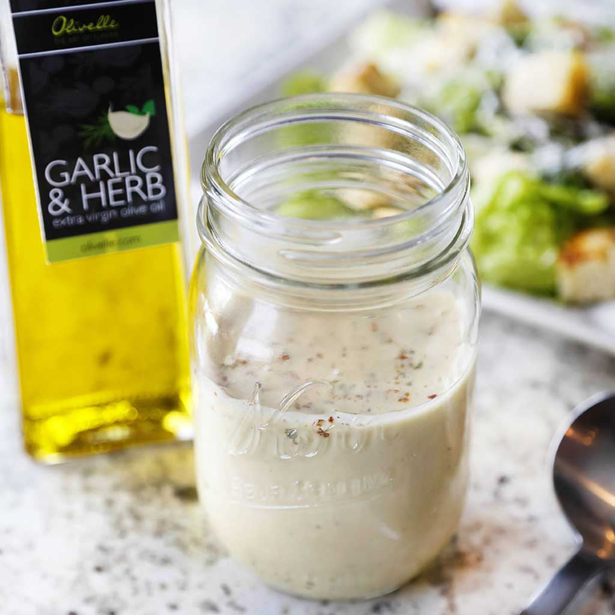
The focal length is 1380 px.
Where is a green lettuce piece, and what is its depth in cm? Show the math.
Pixel: (528, 229)
Edges: (480, 272), (575, 187)
Span in the image = √((575 - 480)² + (272 - 187)²) = 127 px
True span ≈ 5.2 cm
Distance = focal length · true span / span in the image = 1380 · 5.2 / 127 = 56.5 cm
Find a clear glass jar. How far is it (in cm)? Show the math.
Pixel: (334, 341)
Edges: (334, 596), (337, 94)
Span in the image = √((337 - 334)² + (596 - 94)²) = 502 px
True span ≈ 12.9 cm
Distance = focal length · true span / span in the image = 1380 · 12.9 / 502 = 35.5 cm
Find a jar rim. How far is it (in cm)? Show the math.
Pixel: (318, 229)
Edges: (202, 170), (468, 198)
Span in the image = √((468 - 202)² + (198 - 170)²) = 267 px
True span ≈ 6.7 cm
Distance = focal length · true span / span in the image = 1380 · 6.7 / 267 = 34.6 cm
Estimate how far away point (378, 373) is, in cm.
34.5
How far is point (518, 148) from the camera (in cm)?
61.6
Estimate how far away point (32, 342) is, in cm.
41.7
